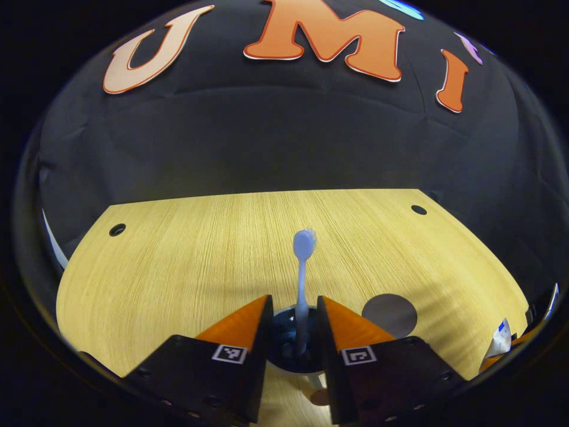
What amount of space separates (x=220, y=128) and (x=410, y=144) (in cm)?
51.4

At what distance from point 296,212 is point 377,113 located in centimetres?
34.8

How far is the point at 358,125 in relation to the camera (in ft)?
1.273

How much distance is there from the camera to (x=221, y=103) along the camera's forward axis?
313 millimetres

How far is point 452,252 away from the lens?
311 mm

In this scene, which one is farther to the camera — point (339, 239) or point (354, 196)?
point (354, 196)

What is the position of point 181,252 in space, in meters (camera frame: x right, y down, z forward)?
(-0.195, 0.082, 0.312)

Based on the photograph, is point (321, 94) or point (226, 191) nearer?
point (321, 94)

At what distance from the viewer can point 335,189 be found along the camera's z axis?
51.3 cm

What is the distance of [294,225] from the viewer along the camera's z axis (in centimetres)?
39.0

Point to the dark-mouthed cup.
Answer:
[290, 344]

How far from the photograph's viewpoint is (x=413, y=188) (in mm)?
559

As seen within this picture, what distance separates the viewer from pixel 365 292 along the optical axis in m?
0.253

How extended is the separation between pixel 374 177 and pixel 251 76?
0.445m

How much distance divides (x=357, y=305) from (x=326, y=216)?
23.1 cm

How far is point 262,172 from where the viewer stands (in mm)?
447

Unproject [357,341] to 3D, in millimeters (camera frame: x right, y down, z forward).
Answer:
(37, 77, 73)

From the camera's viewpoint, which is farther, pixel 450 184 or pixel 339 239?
pixel 450 184
